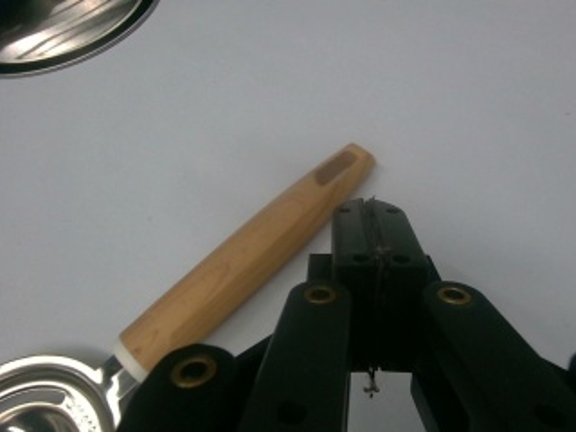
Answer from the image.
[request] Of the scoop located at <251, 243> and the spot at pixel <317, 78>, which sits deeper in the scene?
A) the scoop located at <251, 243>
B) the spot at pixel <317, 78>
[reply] B)
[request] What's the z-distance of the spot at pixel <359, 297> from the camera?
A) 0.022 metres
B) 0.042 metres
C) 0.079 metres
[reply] C)
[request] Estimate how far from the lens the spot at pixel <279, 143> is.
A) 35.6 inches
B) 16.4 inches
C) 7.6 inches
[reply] C)
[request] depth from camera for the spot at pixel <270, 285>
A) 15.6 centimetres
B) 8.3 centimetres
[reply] A)
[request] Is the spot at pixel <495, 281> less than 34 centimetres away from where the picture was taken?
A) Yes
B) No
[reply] A)
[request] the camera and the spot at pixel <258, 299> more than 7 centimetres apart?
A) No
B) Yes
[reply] B)
